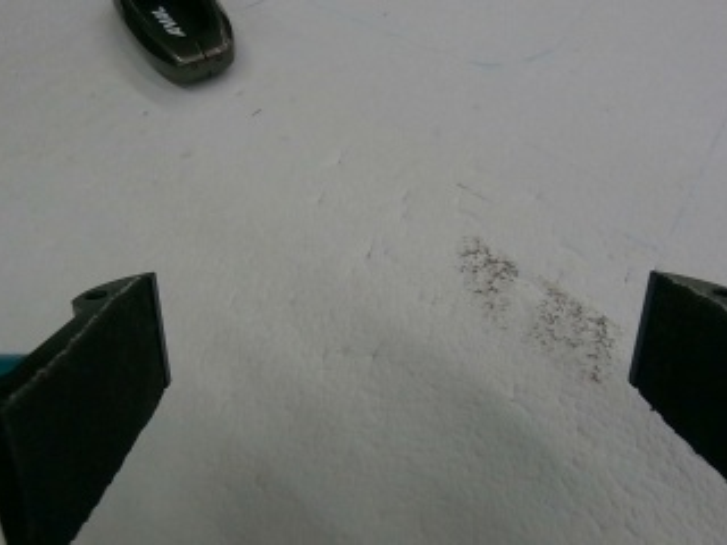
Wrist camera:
**Along the viewing direction, how far away is the spot at (566, 178)? (Unit: inches) Leave out the unit.**
6.8

**Along the viewing direction, how far away is the spot at (194, 126)? (Unit: inches) Leave out the unit.**
7.3

**Along the viewing direction, how far away is the spot at (491, 200)? (Unit: inches) Leave out the unit.**
6.5

**Along the viewing direction, how far away is the spot at (585, 314)? (Unit: inches) Leave out the unit.**
5.7

**Along the viewing direction, how far away is the spot at (419, 146)? (Unit: inches) Leave out the unit.**
7.1

**Along the viewing direction, how far away is the spot at (337, 303)? (Unit: inches) Leave out the unit.**
5.7

**Straight-line distance, the spot at (194, 126) to the spot at (337, 303)? (Unit: inches) Leave out the unit.**
3.8

